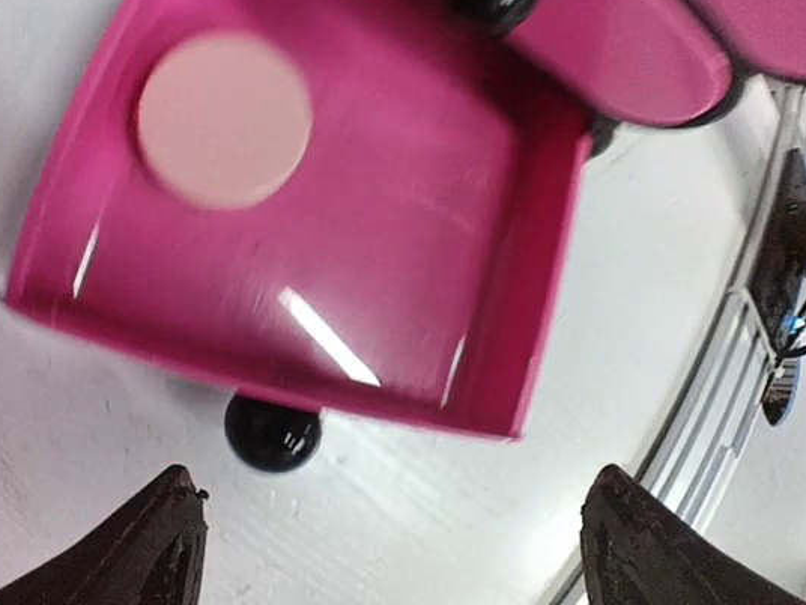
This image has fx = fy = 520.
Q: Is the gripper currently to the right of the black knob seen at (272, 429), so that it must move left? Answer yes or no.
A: Yes.
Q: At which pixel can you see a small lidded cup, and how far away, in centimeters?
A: Not in view.
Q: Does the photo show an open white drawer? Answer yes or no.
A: No.
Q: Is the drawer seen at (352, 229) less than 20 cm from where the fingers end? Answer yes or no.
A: Yes.
